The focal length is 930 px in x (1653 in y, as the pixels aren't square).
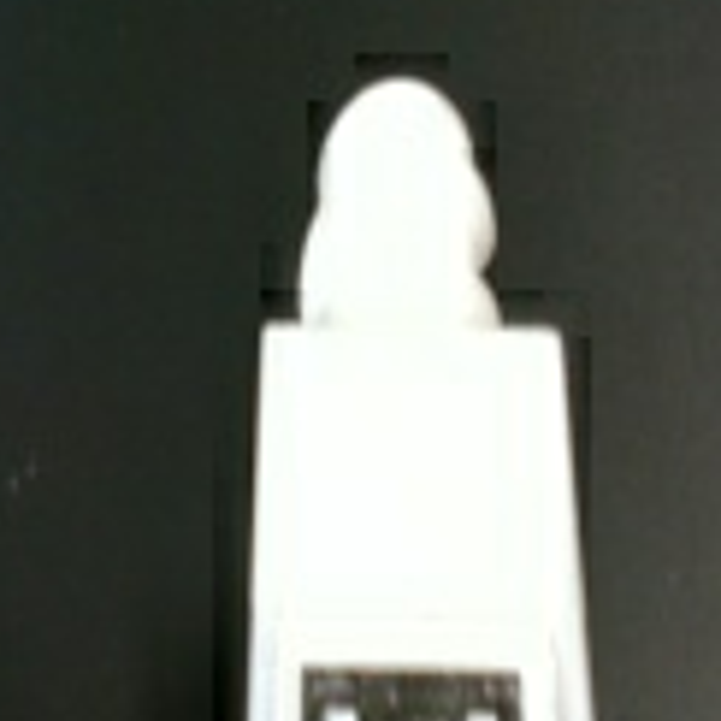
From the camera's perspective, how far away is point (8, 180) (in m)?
0.141

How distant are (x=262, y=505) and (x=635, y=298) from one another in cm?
7.1

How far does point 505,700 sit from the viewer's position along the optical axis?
0.080 meters

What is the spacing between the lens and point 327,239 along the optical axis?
11.0 cm

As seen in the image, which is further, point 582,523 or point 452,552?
point 582,523

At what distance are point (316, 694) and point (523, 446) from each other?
24mm

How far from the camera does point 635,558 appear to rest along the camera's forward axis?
0.122 meters

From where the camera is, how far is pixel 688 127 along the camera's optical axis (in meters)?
0.149

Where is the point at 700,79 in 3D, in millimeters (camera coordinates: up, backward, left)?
(25, -152, -53)

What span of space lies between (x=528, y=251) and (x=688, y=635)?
3.9cm

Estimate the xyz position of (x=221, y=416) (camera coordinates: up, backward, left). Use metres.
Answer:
(-0.004, -0.128, 0.019)

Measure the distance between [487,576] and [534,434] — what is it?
1.0 cm

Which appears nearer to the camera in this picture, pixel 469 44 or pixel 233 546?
pixel 233 546

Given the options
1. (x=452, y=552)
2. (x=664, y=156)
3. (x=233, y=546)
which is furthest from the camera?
(x=664, y=156)

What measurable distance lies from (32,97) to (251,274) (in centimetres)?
4.1

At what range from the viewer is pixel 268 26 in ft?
0.506

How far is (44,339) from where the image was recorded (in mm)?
131

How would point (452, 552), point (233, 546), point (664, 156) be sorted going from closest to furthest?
point (452, 552) < point (233, 546) < point (664, 156)

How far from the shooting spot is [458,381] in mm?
92

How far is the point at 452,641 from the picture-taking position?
0.270ft

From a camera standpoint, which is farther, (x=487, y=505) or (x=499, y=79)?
(x=499, y=79)

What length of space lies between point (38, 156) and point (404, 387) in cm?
7.7

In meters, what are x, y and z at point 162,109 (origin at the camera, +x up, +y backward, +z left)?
(0.022, -0.147, 0.031)
